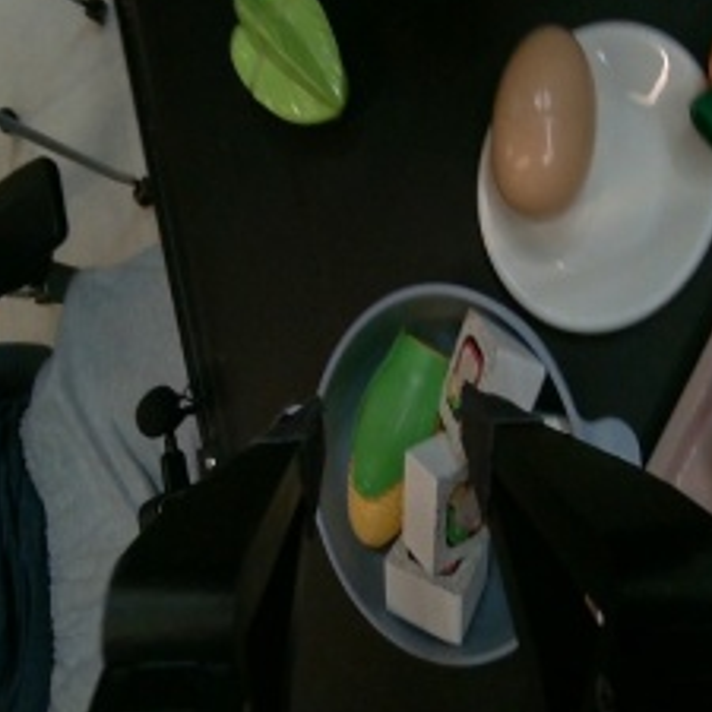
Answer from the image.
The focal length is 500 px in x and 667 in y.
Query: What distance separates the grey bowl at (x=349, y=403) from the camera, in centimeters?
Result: Its depth is about 23.9 centimeters.
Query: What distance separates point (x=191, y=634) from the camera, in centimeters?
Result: Its depth is about 7.1 centimeters.
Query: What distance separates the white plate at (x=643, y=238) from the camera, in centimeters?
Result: Its depth is about 20.7 centimeters.
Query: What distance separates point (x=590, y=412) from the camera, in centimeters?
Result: Its depth is about 22.2 centimeters.
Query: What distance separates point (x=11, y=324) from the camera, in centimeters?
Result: Its depth is about 154.8 centimeters.
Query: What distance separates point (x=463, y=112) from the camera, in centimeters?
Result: Its depth is about 24.9 centimeters.
